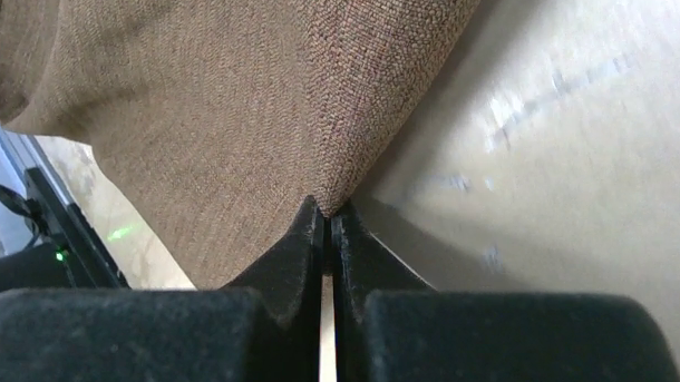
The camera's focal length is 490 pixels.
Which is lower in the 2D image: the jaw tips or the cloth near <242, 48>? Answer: The jaw tips
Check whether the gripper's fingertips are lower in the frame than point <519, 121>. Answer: Yes
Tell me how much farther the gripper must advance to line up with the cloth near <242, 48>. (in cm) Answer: 4.3 cm
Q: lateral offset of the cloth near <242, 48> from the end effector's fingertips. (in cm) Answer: Left 2.8 cm
